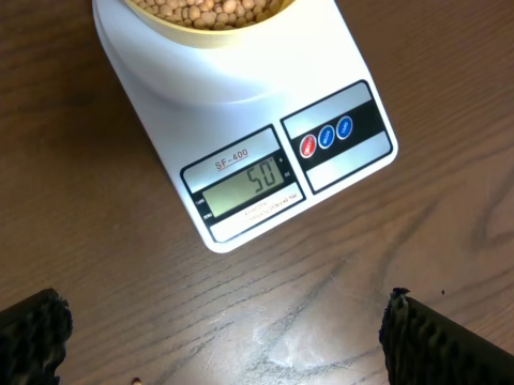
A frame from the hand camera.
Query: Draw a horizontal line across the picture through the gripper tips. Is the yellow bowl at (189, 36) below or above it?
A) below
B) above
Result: B
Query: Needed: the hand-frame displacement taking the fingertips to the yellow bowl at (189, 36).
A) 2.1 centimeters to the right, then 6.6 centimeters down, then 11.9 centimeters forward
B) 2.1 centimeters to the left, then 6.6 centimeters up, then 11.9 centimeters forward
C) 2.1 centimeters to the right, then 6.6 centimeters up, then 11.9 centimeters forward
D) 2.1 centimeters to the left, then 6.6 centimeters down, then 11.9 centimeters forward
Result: B
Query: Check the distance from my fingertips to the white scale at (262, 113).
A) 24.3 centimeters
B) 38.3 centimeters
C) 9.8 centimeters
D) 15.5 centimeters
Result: D
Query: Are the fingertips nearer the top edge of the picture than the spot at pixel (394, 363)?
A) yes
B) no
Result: A
